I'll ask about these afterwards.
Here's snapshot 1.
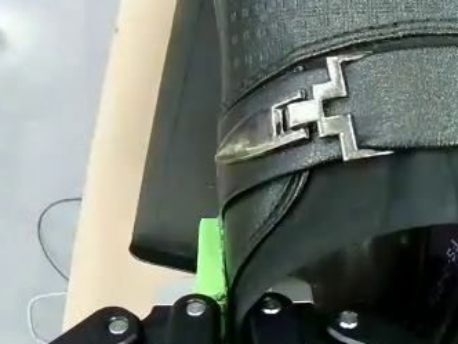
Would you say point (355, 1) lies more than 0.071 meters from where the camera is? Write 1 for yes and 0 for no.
1
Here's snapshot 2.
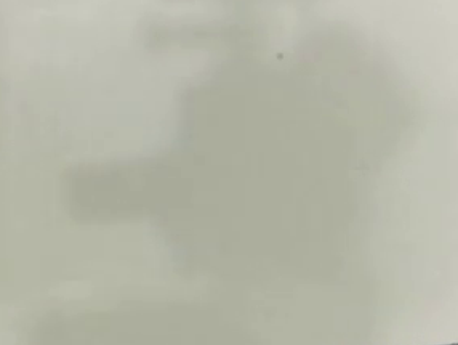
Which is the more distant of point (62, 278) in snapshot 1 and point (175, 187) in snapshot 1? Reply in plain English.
In terms of distance to the camera, between point (62, 278) in snapshot 1 and point (175, 187) in snapshot 1 the larger belongs to point (62, 278) in snapshot 1.
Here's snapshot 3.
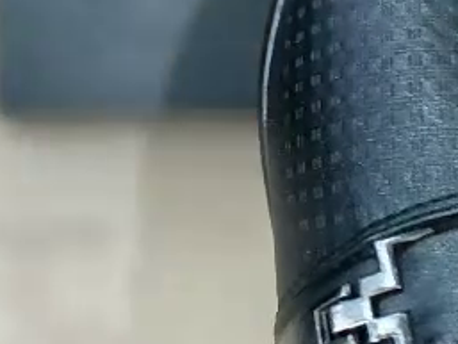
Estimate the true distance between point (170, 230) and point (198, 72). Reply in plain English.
Between point (170, 230) and point (198, 72), the distance is 0.100 meters.
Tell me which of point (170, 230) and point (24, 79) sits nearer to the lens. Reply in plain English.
Of point (170, 230) and point (24, 79), the lower depth value goes to point (24, 79).
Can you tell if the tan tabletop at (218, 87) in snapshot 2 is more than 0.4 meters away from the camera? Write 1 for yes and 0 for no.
0
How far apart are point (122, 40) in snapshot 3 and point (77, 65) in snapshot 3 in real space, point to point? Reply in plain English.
As the crow flies, point (122, 40) in snapshot 3 to point (77, 65) in snapshot 3 is 0.025 meters.
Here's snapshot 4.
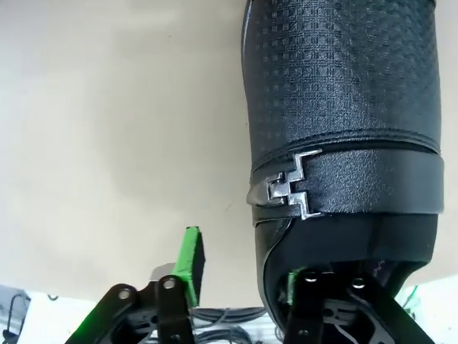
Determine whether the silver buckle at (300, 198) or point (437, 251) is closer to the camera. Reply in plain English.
Between point (437, 251) and the silver buckle at (300, 198), the nearer to the camera turns out to be the silver buckle at (300, 198).
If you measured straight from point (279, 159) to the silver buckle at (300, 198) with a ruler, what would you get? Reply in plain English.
From point (279, 159) to the silver buckle at (300, 198) it is 0.016 meters.
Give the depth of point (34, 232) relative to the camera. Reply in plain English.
The camera sees point (34, 232) at a depth of 0.220 meters.
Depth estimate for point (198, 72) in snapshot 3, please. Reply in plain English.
The camera's distance to point (198, 72) in snapshot 3 comes out to 0.321 meters.
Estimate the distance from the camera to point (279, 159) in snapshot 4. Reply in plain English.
The camera's distance to point (279, 159) in snapshot 4 comes out to 0.101 meters.
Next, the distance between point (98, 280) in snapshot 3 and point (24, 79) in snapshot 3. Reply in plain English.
Straight-line distance, point (98, 280) in snapshot 3 to point (24, 79) in snapshot 3: 0.125 meters.
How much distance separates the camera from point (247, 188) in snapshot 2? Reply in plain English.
The z-distance from the camera to point (247, 188) in snapshot 2 is 0.313 meters.
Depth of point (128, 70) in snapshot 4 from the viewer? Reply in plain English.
The camera sees point (128, 70) in snapshot 4 at a depth of 0.148 meters.
